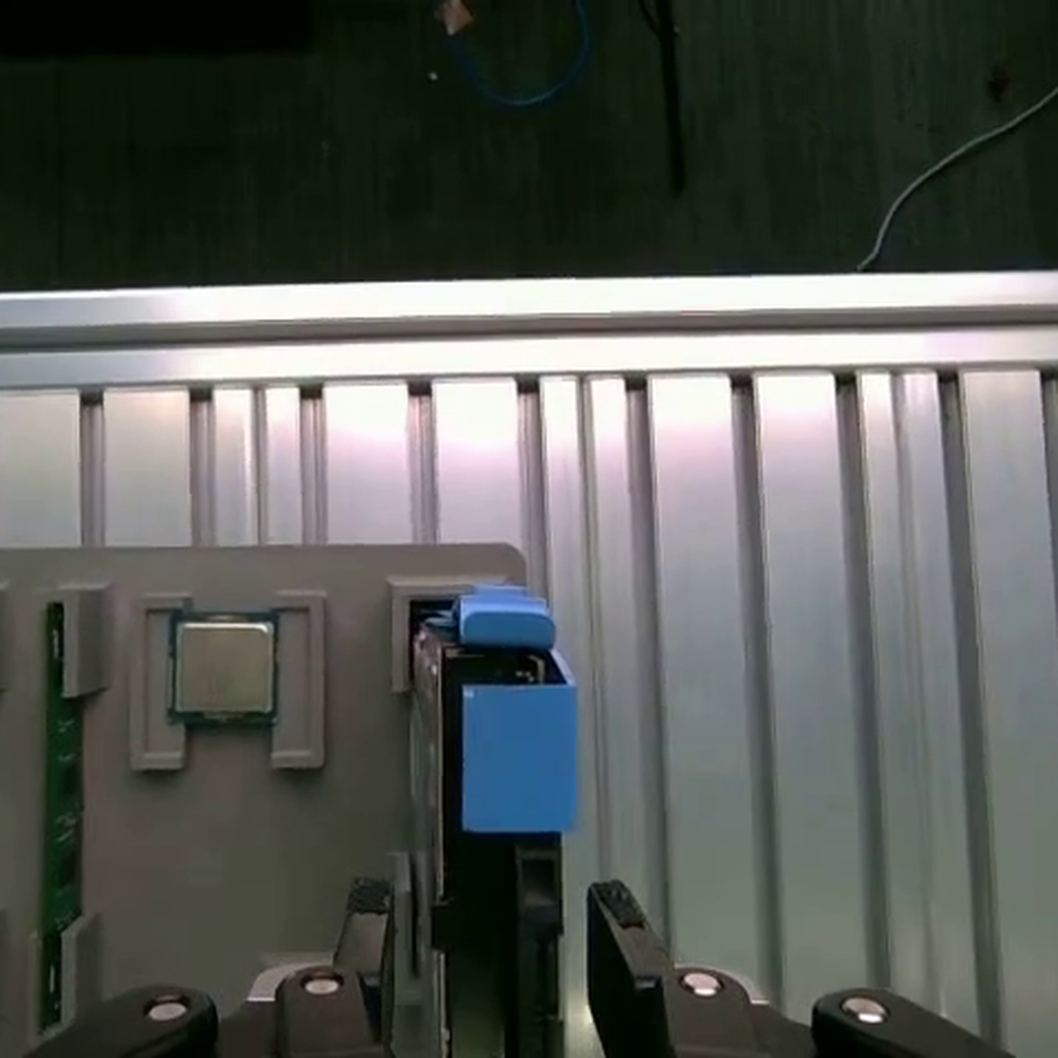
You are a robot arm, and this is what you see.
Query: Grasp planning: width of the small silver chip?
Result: 1.3 inches
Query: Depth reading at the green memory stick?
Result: 11.1 inches
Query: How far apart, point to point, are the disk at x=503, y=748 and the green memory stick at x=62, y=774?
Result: 7.5 inches
